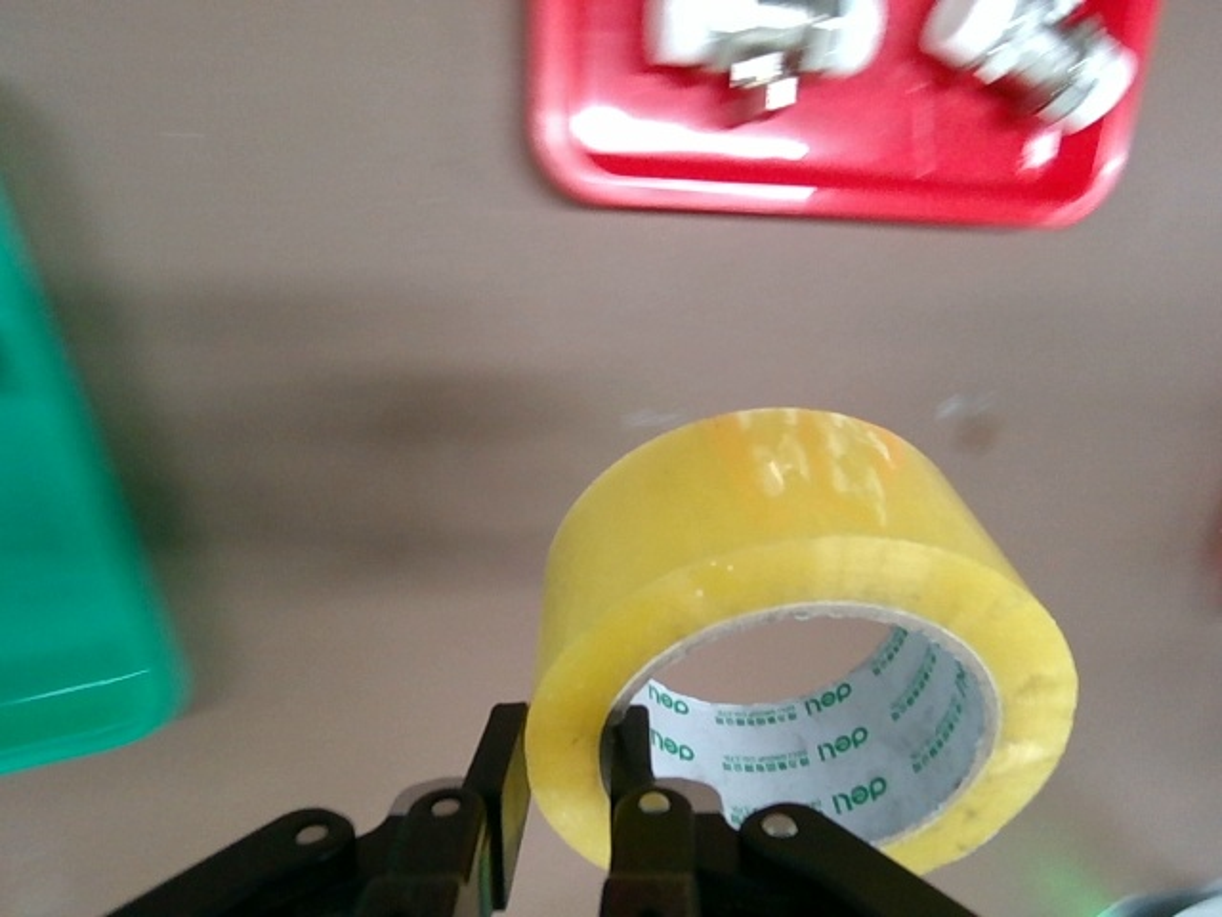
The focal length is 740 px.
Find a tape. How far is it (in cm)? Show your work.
Pixel: (753, 516)
Edges: (541, 634), (1064, 643)
Apparent span = √((1064 − 541)² + (643 − 634)²) = 523 px
Real span ≈ 9.6 cm
Distance = focal length × real span ÷ apparent span = 740 × 9.6 ÷ 523 = 13.6 cm
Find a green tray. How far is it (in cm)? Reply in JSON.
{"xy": [90, 663], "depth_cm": 39.8}
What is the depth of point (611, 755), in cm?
14.5
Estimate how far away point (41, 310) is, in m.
0.329
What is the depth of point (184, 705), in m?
0.420
